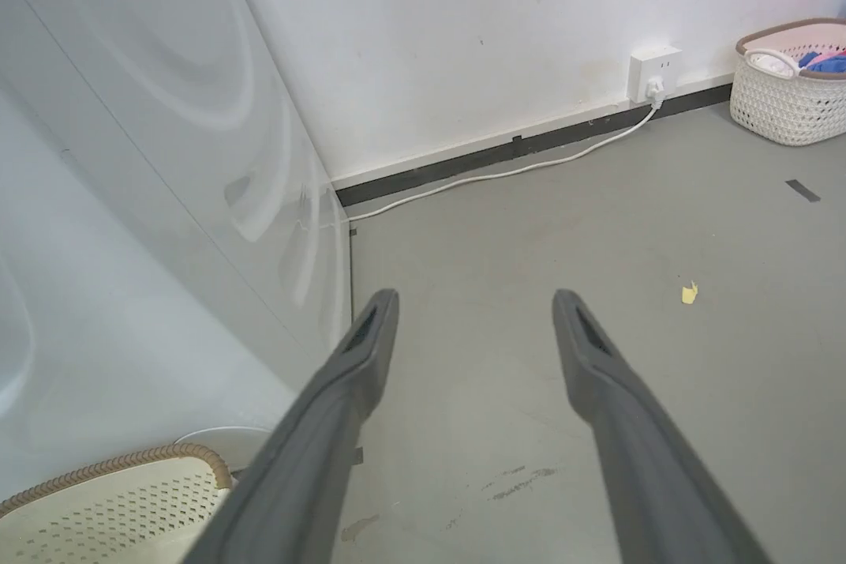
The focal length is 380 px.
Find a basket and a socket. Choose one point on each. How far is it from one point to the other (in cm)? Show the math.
Basket: pixel (799, 109), depth: about 68.0 cm
Socket: pixel (654, 62), depth: about 74.7 cm
Gap across the image: about 26.6 cm
Depth gap = 74.7 - 68.0 = 6.7 cm
Total distance = sqrt(gap across the image^2 + depth gap^2) = sqrt(26.6^2 + 6.7^2) = 27.4 cm
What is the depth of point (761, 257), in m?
0.581
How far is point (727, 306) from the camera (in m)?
0.538
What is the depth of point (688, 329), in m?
0.523
